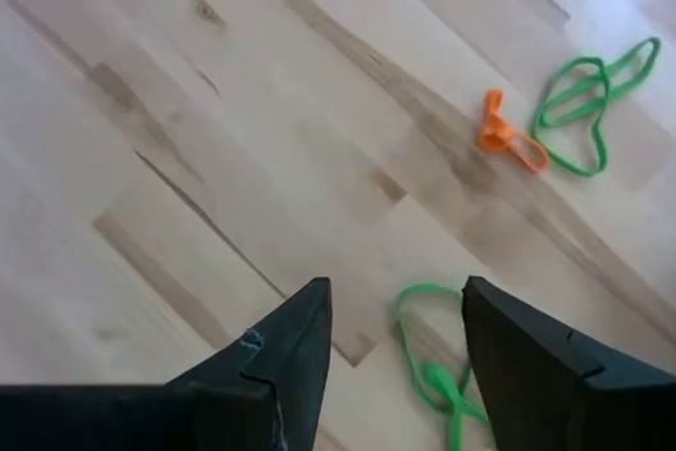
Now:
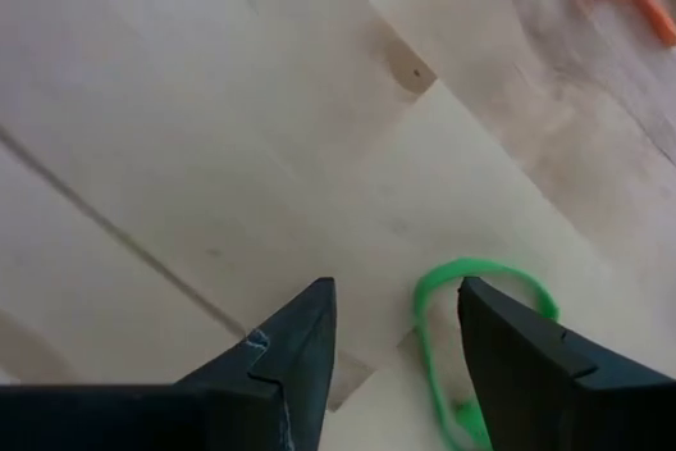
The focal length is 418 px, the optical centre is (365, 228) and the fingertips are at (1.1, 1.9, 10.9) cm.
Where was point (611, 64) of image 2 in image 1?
[501, 183]
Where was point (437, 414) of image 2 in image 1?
[413, 375]
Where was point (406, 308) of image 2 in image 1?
[390, 311]
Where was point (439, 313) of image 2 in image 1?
[414, 314]
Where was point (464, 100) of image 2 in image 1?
[420, 203]
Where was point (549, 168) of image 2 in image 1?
[469, 236]
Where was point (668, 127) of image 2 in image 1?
[540, 214]
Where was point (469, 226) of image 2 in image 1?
[425, 266]
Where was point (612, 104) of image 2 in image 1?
[504, 203]
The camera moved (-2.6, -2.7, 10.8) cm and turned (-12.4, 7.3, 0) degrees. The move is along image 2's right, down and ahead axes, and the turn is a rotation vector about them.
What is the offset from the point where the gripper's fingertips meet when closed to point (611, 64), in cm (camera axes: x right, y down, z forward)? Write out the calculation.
Same point in image 1: (501, 183)
Lens distortion: small
With the camera's turn undone = (501, 183) rotated by (12.4, -7.3, 0) degrees = (449, 91)
Disparity in x = 449 - 611 = -162 px
Pixels from centre = 449 - 365 = 84 px
Depth = (focal length * move right - pixels from centre * move ahead) / disparity = (418 * (-2.6) - 84 * 10.8) / (-162) = (-1086.8 - 907.2) / (-162) = -1994 / (-162) = 12.3 cm
Right of the camera = (x - centre x) * depth / focal length = (611 - 365) * 12.3 / 418 = 7.2 cm
Down from the camera = (y - centre y) * depth / focal length = (64 - 228) * 12.3 / 418 = -4.8 cm
Offset = (right, down, depth) - fingertips = (7.2, -4.8, 12.3) - (1.1, 1.9, 10.9) = (6.1, -6.7, 1.4) cm
Between the fingers? no
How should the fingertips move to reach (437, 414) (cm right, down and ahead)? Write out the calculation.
Same point in image 1: (413, 375)
Lens distortion: small
With the camera's turn undone = (413, 375) rotated by (12.4, -7.3, 0) degrees = (358, 278)
Disparity in y = 278 - 414 = -136 px
Pixels from centre = 278 - 228 = 50 px
Depth = (focal length * move down - pixels from centre * move ahead) / disparity = (418 * (-2.7) - 50 * 10.8) / (-136) = (-1128.6 - 540) / (-136) = -1668.6 / (-136) = 12.3 cm
Right of the camera = (x - centre x) * depth / focal length = (437 - 365) * 12.3 / 418 = 2.1 cm
Down from the camera = (y - centre y) * depth / focal length = (414 - 228) * 12.3 / 418 = 5.5 cm
Offset = (right, down, depth) - fingertips = (2.1, 5.5, 12.3) - (1.1, 1.9, 10.9) = (1.0, 3.6, 1.4) cm
Between the fingers? no
